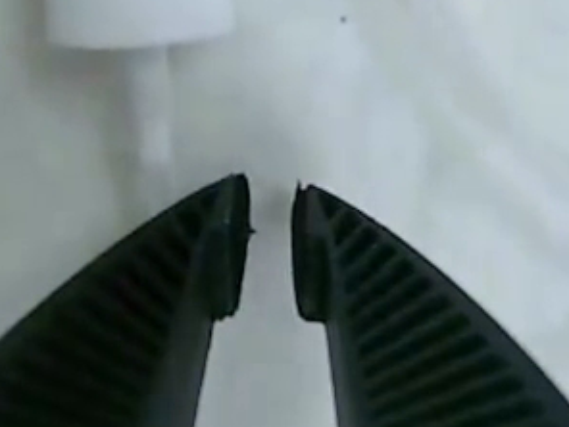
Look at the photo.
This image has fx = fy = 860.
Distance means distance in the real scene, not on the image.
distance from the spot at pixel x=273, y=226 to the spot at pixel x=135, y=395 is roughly 1.9 in
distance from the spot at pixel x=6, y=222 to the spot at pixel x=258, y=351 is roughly 1.7 in
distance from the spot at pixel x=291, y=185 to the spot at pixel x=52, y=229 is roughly 1.5 in
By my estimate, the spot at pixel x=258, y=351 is 5.6 in from the camera.
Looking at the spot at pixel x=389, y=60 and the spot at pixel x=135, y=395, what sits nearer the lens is the spot at pixel x=135, y=395.
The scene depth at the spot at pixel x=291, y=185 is 5.2 in.
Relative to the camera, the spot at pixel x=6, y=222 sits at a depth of 5.3 in.
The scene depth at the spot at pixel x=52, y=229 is 5.3 in.
